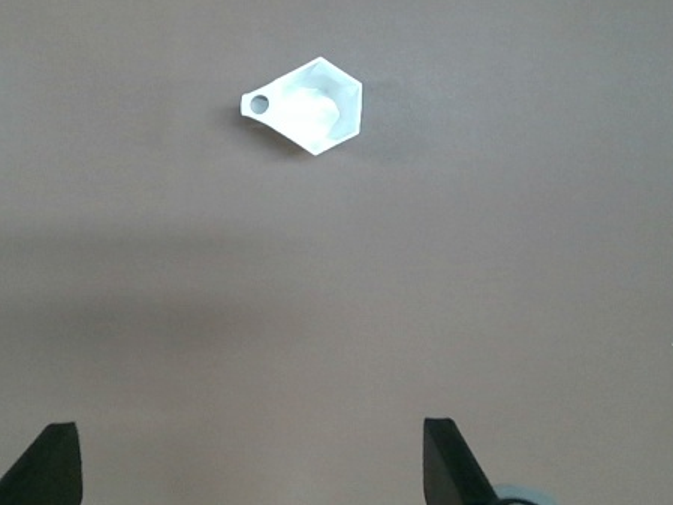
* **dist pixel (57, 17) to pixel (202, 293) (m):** 0.332
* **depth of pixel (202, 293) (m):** 0.639
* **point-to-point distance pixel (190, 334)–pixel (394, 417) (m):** 0.251
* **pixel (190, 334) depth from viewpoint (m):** 0.646
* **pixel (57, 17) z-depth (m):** 0.574
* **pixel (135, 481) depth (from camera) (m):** 0.670
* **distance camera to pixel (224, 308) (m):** 0.644
